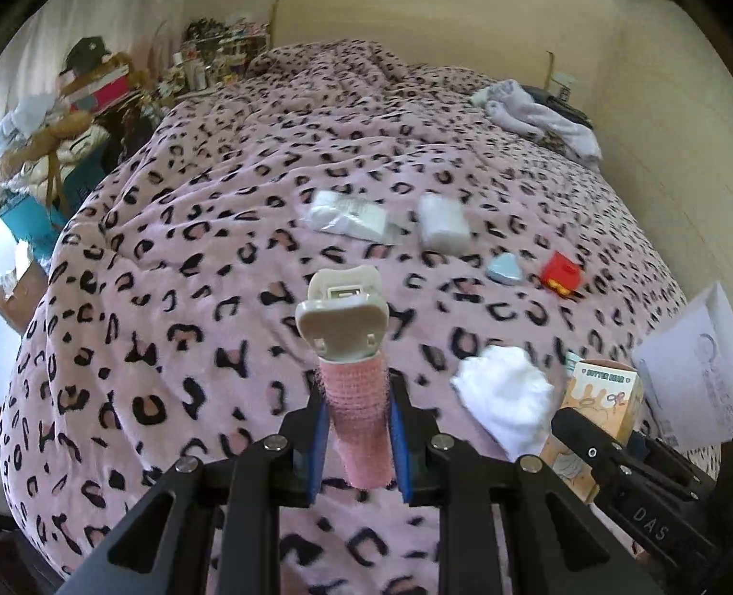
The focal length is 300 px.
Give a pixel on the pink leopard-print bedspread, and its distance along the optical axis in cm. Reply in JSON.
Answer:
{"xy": [199, 277], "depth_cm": 28.9}

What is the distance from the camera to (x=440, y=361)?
275 mm

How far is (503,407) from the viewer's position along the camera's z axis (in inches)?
8.49

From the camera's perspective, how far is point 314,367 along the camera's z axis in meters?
0.255

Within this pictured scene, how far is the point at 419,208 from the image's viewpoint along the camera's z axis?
384 mm

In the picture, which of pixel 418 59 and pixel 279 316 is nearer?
pixel 279 316

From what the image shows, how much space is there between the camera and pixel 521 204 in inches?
18.13

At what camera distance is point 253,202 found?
371 millimetres

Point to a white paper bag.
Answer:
(693, 373)

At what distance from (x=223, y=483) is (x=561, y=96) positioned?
227.1 cm

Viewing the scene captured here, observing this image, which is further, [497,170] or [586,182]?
[586,182]

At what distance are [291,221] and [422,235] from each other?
0.170 metres

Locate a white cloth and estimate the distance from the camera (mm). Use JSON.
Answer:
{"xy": [506, 406], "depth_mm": 215}

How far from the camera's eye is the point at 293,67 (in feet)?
2.810

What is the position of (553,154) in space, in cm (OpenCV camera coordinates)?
(66.4, -51.3, 79.9)

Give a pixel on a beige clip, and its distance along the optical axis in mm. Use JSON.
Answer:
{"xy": [343, 320], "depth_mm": 84}

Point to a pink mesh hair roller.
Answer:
(360, 421)

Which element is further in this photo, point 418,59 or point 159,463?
point 418,59

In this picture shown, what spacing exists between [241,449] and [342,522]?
0.104 m

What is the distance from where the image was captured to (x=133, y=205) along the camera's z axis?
0.339 meters

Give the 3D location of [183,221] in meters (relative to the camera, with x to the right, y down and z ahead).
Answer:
(-0.243, -0.104, 0.331)

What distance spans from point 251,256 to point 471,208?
0.329 meters
